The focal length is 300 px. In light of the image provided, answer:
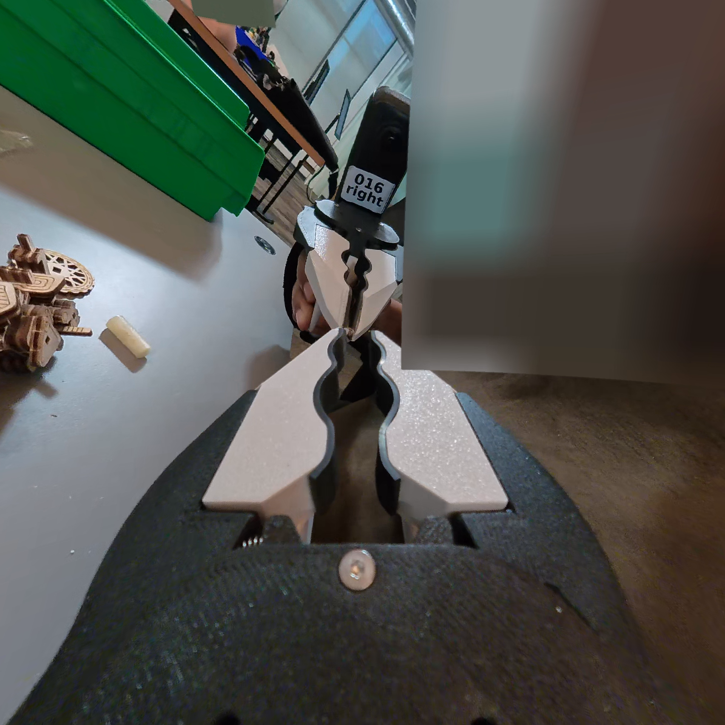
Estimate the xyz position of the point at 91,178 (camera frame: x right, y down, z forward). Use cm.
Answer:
(-21.9, -14.9, 24.7)

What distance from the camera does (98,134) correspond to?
269mm

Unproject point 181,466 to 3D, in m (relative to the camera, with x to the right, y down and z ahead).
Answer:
(-0.043, 0.024, 0.071)

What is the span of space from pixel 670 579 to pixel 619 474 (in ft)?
0.132

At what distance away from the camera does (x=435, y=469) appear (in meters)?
0.071

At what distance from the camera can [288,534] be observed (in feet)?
0.190

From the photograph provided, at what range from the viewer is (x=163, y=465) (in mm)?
150

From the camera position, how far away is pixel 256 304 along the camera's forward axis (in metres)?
0.314

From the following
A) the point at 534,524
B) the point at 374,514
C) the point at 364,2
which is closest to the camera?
the point at 534,524

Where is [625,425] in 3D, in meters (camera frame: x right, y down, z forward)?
(0.129, 0.031, 0.149)

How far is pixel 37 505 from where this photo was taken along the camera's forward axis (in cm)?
11.0

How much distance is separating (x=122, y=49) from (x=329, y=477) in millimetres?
359

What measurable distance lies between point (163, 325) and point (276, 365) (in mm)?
92

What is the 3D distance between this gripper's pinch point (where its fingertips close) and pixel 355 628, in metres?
0.121

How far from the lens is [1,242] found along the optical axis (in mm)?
160

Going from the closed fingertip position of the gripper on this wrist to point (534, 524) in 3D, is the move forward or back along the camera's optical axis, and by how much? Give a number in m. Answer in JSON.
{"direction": "back", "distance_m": 0.092}

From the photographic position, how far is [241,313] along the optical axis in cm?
28.2

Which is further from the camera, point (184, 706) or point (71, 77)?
point (71, 77)

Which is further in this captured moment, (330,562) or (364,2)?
(364,2)

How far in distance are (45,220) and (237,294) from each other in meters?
0.134

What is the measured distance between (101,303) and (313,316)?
0.408 feet

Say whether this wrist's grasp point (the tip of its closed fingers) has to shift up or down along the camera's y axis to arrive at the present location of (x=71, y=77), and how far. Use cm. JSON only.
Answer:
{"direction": "up", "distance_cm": 21.0}

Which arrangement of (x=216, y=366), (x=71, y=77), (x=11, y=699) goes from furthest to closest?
(x=71, y=77), (x=216, y=366), (x=11, y=699)

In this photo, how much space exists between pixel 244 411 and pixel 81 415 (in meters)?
0.106

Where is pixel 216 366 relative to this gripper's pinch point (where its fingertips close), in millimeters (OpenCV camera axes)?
(-104, 17, 65)

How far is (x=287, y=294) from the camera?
28.7 cm

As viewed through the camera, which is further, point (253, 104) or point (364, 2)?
point (364, 2)
